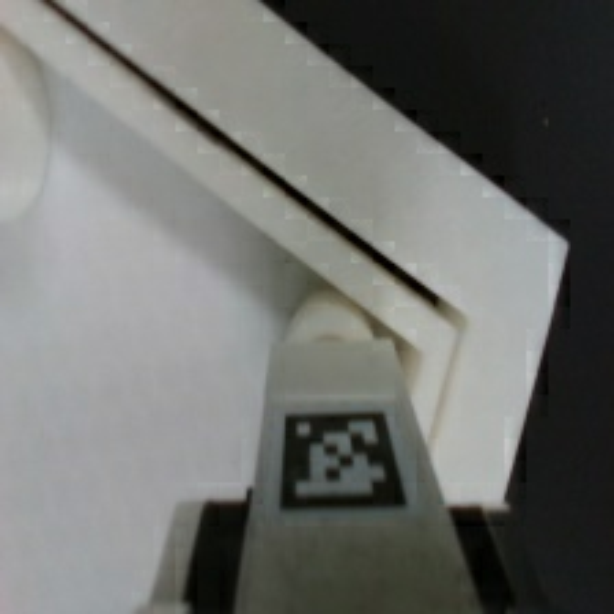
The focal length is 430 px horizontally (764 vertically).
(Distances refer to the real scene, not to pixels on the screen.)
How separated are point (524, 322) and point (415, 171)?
0.04 metres

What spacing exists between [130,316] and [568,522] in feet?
0.48

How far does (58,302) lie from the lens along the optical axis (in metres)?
0.14

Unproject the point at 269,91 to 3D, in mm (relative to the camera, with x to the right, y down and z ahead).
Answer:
(-10, -30, 109)

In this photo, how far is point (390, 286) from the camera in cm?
11.2

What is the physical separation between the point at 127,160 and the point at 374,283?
8.1 centimetres

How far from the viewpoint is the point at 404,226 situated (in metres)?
0.11

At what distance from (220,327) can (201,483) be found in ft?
0.10

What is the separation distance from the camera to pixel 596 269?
5.39 inches

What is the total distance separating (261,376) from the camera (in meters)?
0.14

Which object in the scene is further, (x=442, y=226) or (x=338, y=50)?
(x=338, y=50)

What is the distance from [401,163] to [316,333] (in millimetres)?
35

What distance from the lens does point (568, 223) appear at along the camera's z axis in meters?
0.14

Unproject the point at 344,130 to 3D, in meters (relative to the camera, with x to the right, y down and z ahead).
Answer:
(0.008, -0.024, 0.109)

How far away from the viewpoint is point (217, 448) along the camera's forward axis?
0.14 metres

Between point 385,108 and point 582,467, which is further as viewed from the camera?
point 582,467

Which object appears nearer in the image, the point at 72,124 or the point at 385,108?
the point at 385,108

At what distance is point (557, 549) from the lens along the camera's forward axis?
0.14 m

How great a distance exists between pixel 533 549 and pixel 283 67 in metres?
0.12

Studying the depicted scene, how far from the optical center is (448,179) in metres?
0.11

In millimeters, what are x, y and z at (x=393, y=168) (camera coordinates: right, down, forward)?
(21, -19, 109)
